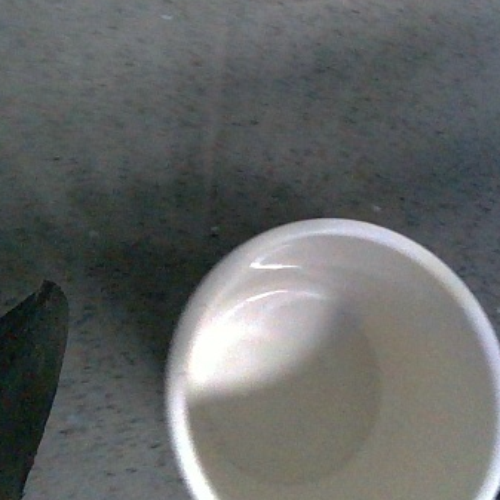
- the mug left or right of hand: right
- up/down move to align with the mug (tool frame) (centimeters): down 11
- the mug forward separation from fingertips along the approach axis (centimeters): 8
